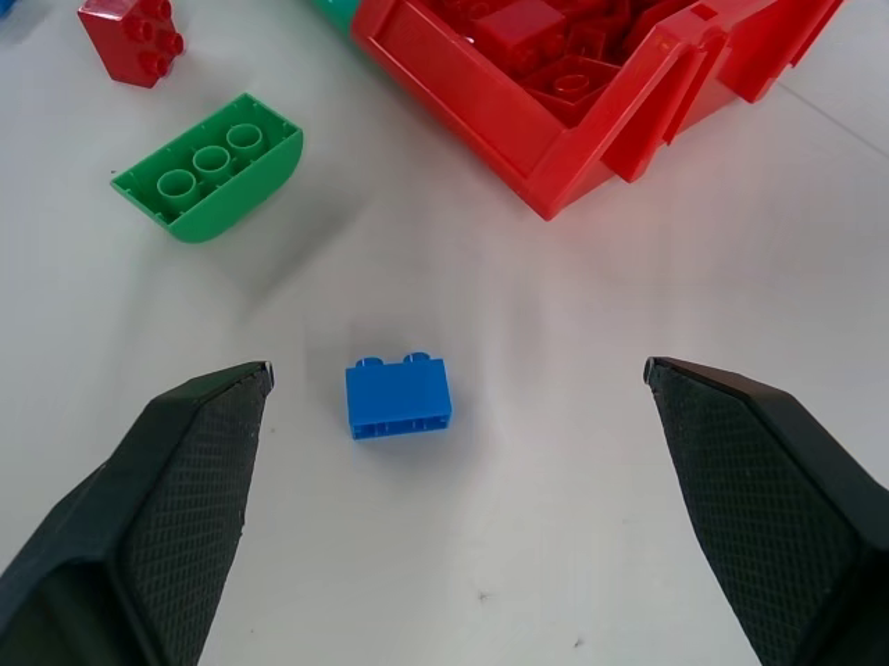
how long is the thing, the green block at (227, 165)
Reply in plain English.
I'd guess 0.060 m.
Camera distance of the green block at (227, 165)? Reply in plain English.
Looks like 0.189 m.
